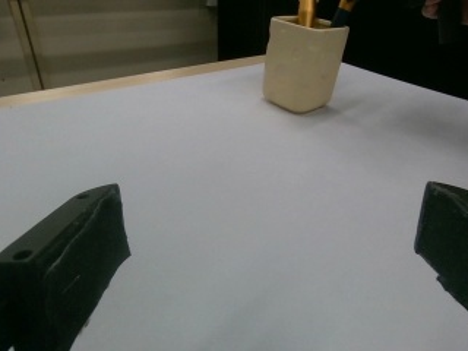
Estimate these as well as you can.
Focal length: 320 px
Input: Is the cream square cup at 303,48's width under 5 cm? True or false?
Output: False
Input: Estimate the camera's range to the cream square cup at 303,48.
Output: 15.0 in
